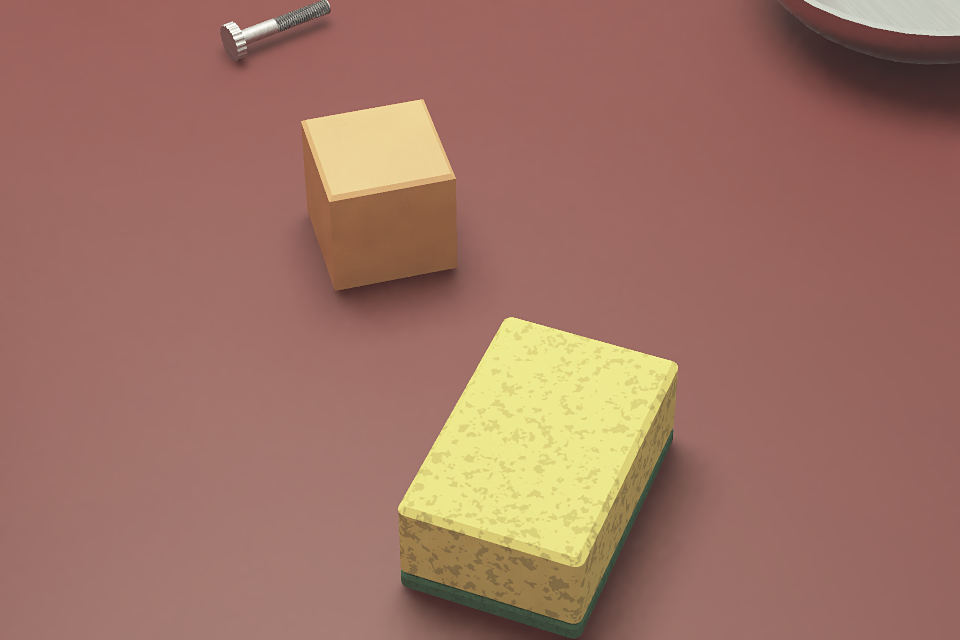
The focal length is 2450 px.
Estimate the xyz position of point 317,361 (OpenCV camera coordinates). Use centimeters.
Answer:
(-5.4, 1.4, 81.4)

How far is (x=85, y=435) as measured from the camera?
31.13 inches

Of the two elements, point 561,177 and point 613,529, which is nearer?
point 613,529

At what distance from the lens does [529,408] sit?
749mm

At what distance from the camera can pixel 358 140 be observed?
2.718 feet

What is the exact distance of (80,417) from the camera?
0.796 m

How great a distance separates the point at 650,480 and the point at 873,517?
70mm

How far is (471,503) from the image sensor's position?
0.721 meters

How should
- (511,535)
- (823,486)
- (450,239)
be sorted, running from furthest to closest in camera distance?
(450,239) → (823,486) → (511,535)

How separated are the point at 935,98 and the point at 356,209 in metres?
0.236

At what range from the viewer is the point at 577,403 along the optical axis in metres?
0.750

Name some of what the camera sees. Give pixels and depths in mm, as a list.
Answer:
- bolt (267,28): 929 mm

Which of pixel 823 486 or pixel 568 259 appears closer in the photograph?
pixel 823 486

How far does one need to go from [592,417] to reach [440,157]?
0.123 m

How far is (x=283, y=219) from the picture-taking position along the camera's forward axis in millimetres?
865

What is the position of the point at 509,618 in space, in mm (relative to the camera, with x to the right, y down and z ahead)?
(9, 89, 734)

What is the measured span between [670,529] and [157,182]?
0.789 ft

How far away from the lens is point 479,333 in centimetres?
82.3
